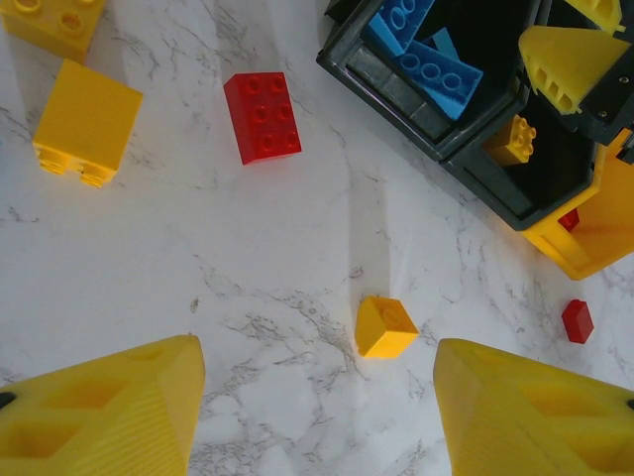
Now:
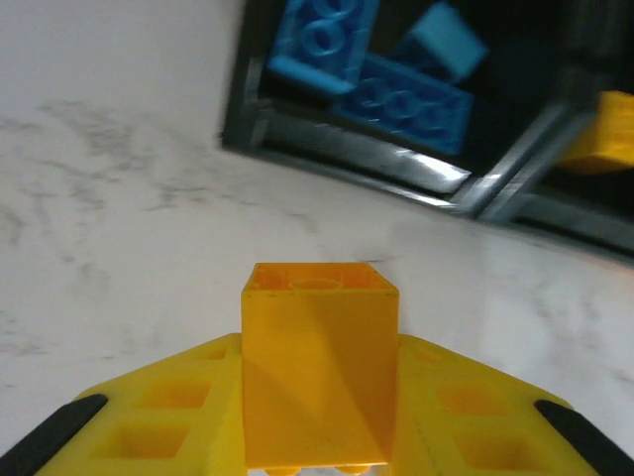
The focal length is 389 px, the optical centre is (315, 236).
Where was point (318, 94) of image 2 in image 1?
[383, 50]
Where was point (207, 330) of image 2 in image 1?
[267, 189]
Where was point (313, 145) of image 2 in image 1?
[374, 79]
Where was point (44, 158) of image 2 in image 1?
[184, 24]
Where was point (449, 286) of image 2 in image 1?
[412, 211]
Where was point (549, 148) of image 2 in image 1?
[497, 120]
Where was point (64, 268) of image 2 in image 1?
[181, 109]
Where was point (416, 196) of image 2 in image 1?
[416, 134]
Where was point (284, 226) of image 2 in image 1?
[327, 135]
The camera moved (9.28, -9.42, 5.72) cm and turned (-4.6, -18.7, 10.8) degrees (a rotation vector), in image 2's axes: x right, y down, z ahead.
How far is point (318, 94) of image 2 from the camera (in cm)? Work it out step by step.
In image 1: (383, 50)
Lens distortion: small
Without the rotation = (383, 50) rotated by (4.6, 18.7, -10.8) degrees = (486, -37)
Shift in x = 486 − 318 = 168 px
Pixels from centre = 486 − 315 = 171 px
Depth = (focal length × move right − pixels from centre × move ahead) ÷ shift = (389 × 9.28 − 171 × 5.72) ÷ 168 = (3609.92 − 978.12) ÷ 168 = 2631.8 ÷ 168 = 15.7 cm
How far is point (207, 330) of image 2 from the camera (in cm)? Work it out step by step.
In image 1: (267, 189)
Lens distortion: small
Without the rotation = (267, 189) rotated by (4.6, 18.7, -10.8) degrees = (384, 154)
Shift in x = 384 − 207 = 177 px
Pixels from centre = 384 − 315 = 69 px
Depth = (focal length × move right − pixels from centre × move ahead) ÷ shift = (389 × 9.28 − 69 × 5.72) ÷ 177 = (3609.92 − 394.68) ÷ 177 = 3215.24 ÷ 177 = 18.2 cm
